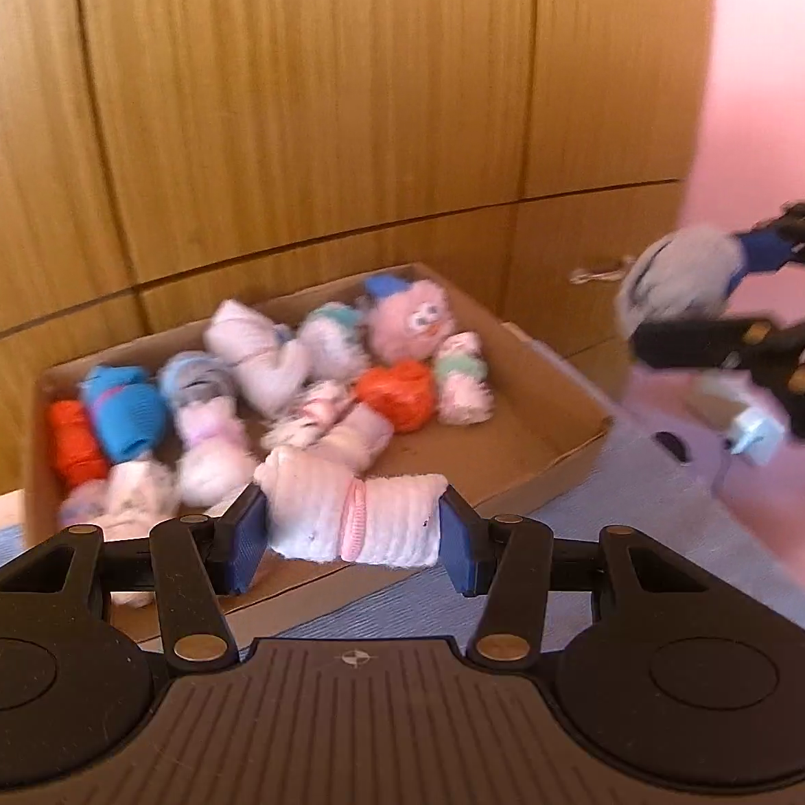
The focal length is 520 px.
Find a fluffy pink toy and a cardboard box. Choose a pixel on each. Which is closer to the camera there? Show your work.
Fluffy pink toy: pixel (411, 323), depth ≈ 38.2 cm
Cardboard box: pixel (537, 447), depth ≈ 32.9 cm
Comparison: 32.9 < 38.2
Closer: cardboard box
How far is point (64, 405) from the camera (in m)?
0.325
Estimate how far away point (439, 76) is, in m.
0.347
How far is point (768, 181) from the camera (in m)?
0.460
